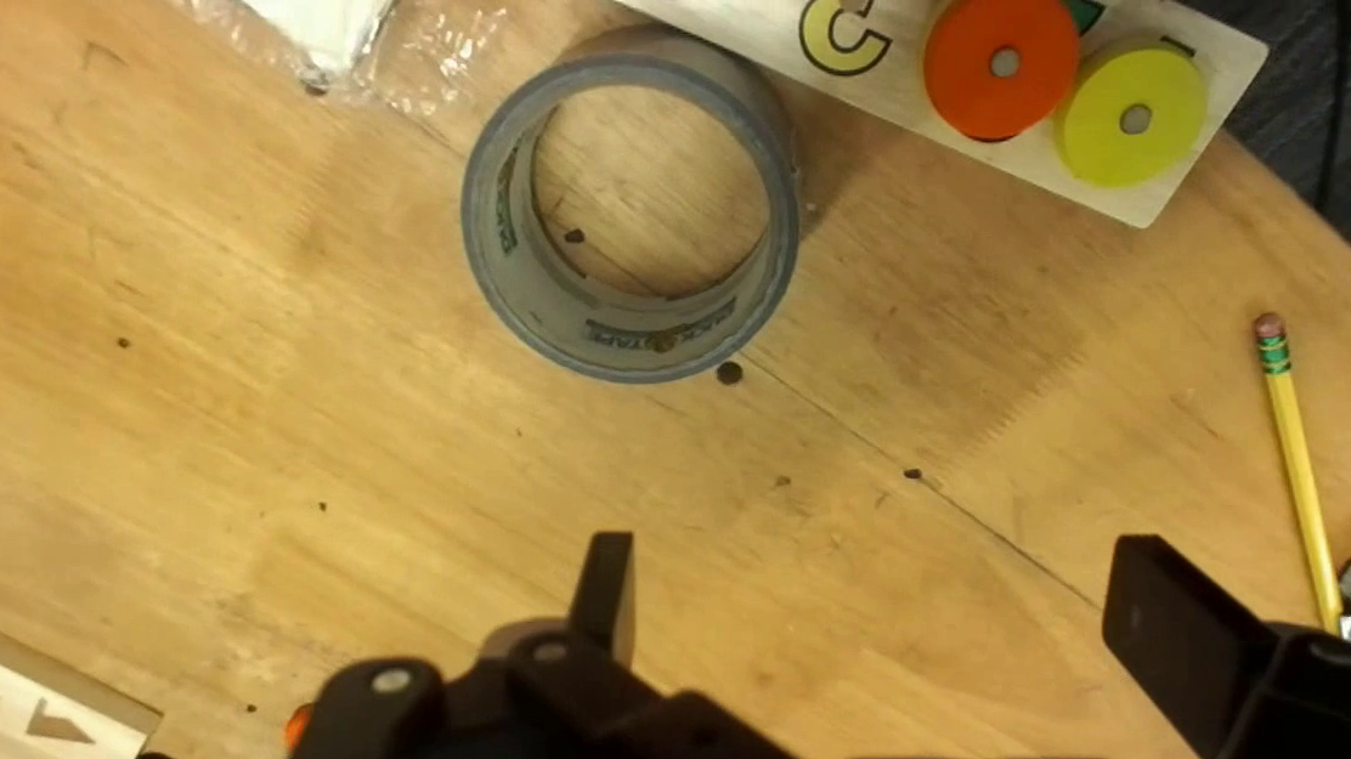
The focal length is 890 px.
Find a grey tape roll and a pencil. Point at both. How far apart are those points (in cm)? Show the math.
Grey tape roll: at (629, 338), depth ≈ 27.0 cm
Pencil: at (1271, 326), depth ≈ 27.6 cm
Offset in the image plane ≈ 19.8 cm
Depth offset = 27.6 - 27.0 = 0.6 cm
Total distance = √(offset in the image plane² + depth offset²) = √(19.8² + 0.6²) = 19.8 cm
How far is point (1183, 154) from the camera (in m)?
0.23
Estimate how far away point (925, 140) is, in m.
0.26
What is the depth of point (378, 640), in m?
0.40
